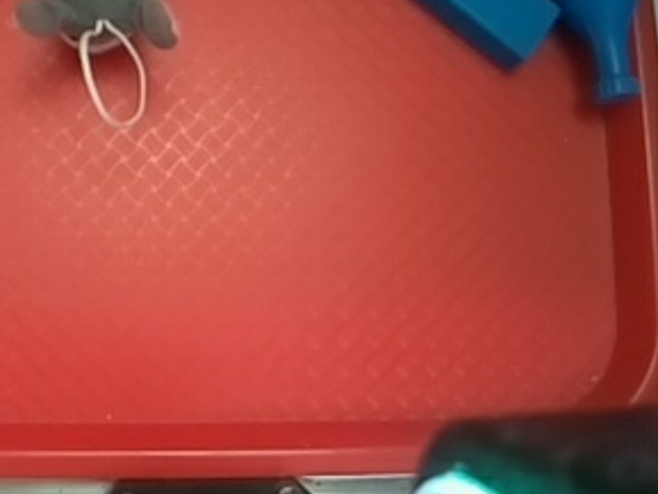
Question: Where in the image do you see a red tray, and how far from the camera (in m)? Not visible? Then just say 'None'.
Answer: x=137, y=324, 0.297m

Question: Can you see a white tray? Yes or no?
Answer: no

